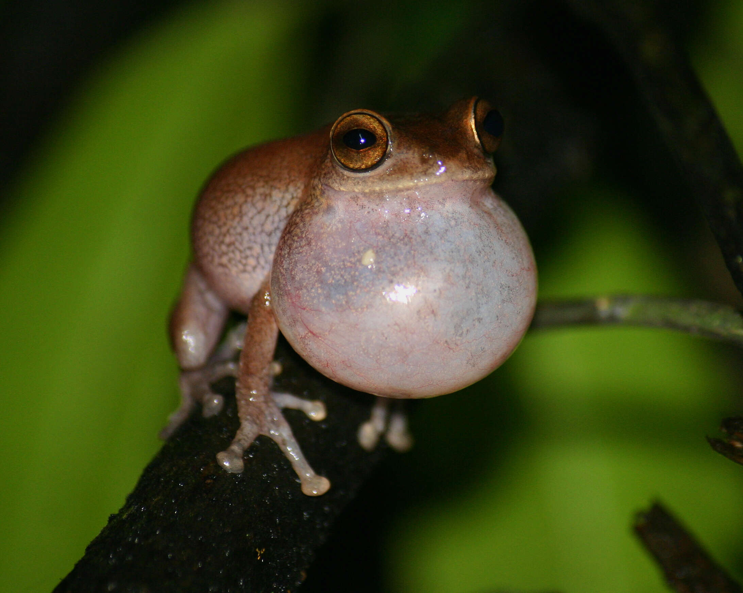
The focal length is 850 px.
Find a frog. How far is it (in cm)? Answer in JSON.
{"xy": [353, 272], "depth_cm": 4.8}
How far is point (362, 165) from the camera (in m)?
0.048
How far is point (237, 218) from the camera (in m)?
0.056
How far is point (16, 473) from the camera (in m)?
0.063
